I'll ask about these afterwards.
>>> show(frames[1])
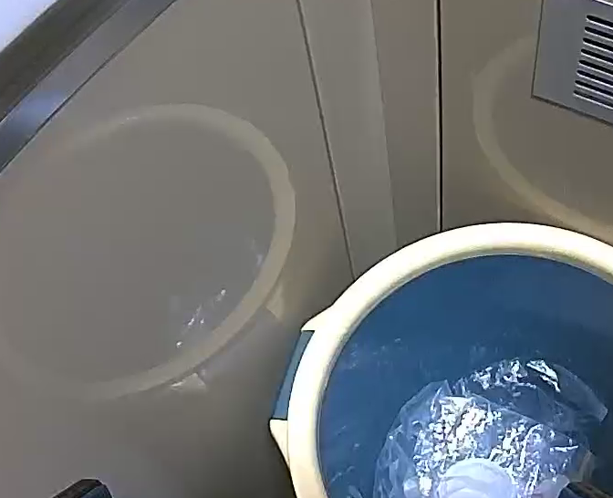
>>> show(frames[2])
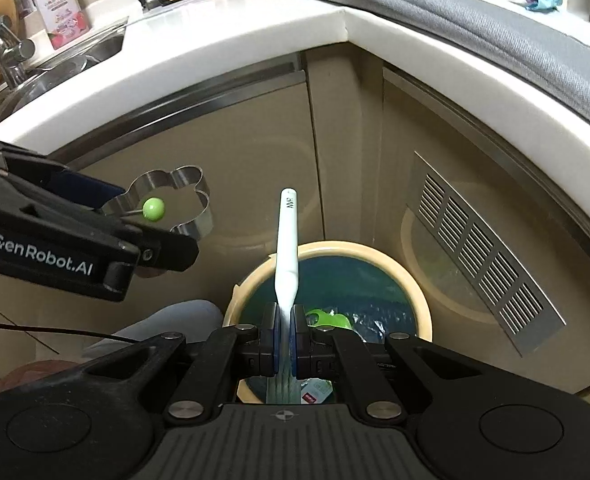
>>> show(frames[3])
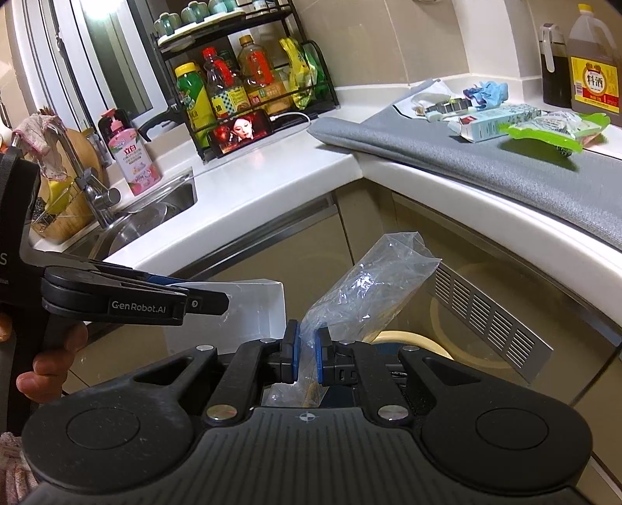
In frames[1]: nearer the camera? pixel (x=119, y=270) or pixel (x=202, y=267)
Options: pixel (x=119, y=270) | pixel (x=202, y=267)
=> pixel (x=119, y=270)
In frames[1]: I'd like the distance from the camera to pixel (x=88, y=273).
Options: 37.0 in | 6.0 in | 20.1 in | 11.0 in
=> 11.0 in
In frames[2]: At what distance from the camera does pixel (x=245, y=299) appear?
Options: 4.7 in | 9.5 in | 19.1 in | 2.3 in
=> 19.1 in
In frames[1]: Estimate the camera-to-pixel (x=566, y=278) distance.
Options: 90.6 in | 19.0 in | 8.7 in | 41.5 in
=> 19.0 in
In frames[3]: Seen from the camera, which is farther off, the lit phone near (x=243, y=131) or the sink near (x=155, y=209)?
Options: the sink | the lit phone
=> the lit phone
